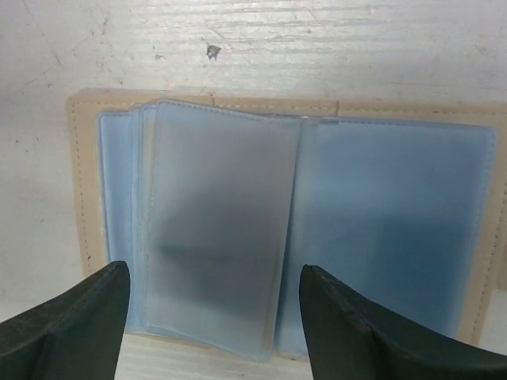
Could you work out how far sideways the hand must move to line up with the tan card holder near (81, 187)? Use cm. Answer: 5.6cm to the left
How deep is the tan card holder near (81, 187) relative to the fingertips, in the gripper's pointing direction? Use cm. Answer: approx. 4.4cm
